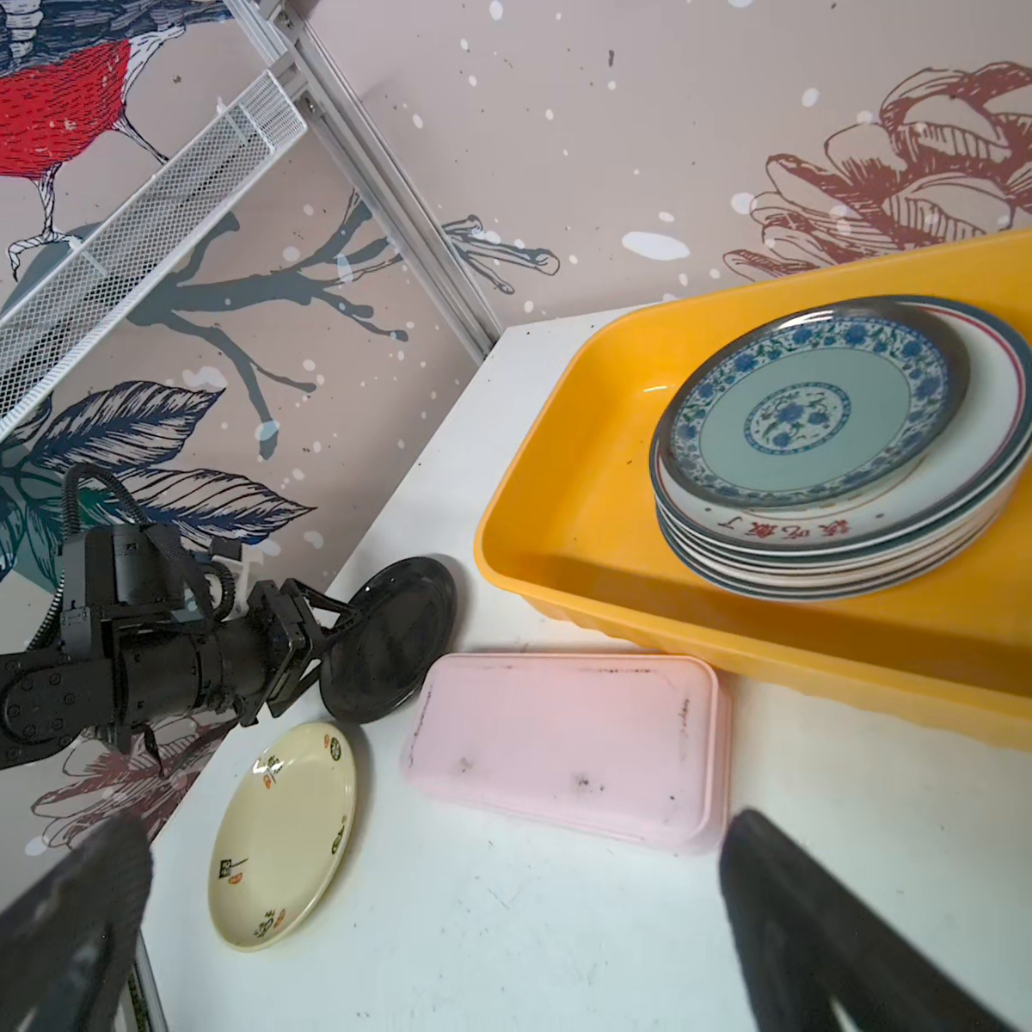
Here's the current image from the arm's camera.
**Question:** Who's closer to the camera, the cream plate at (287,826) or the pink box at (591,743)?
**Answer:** the pink box

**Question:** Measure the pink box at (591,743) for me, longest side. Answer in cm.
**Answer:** approx. 19.8 cm

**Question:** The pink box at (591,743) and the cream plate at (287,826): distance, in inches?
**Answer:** approx. 10.7 in

